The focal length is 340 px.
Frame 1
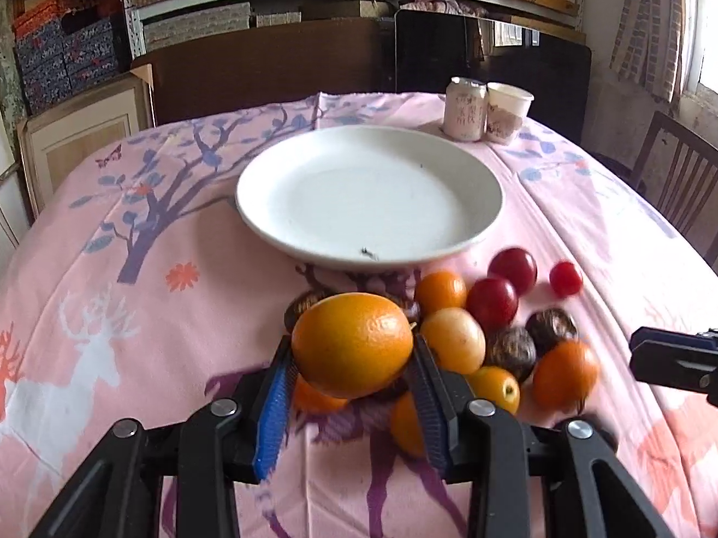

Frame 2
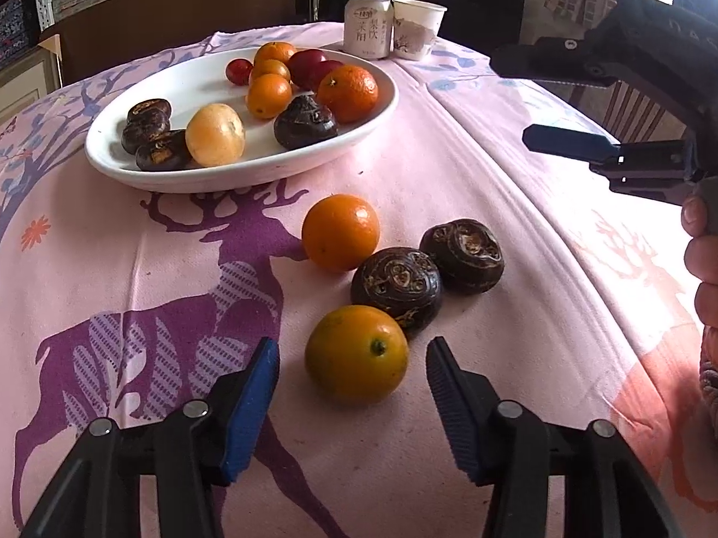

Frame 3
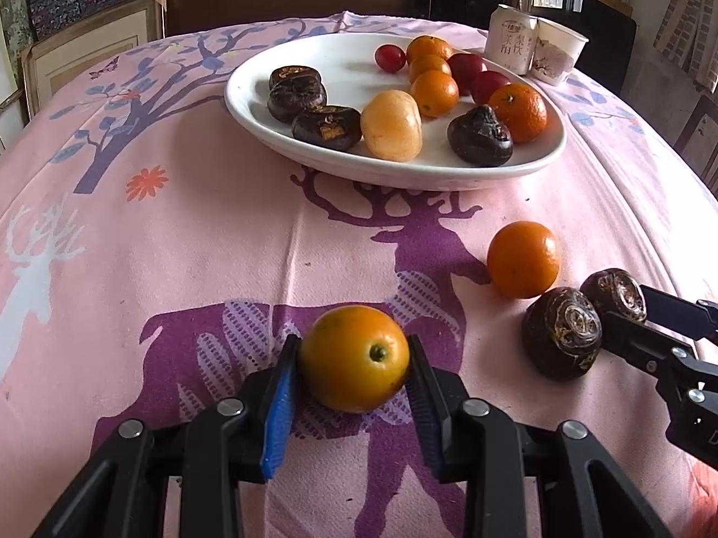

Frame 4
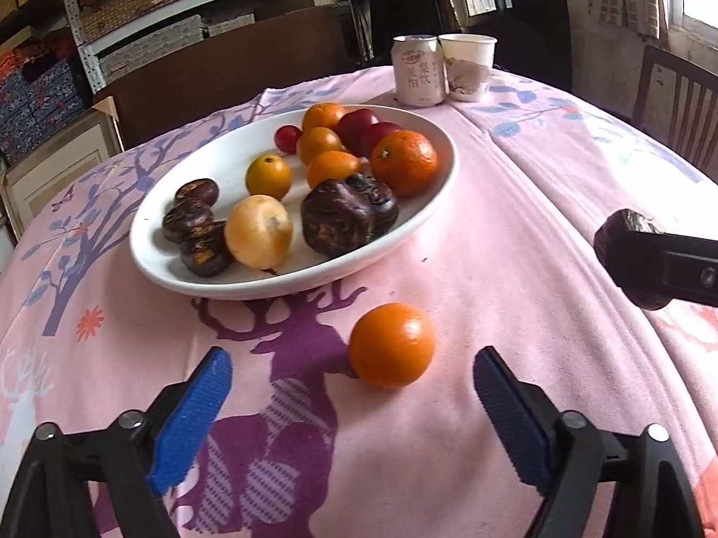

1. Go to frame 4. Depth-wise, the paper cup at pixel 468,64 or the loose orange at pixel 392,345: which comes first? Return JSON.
{"value": "loose orange"}
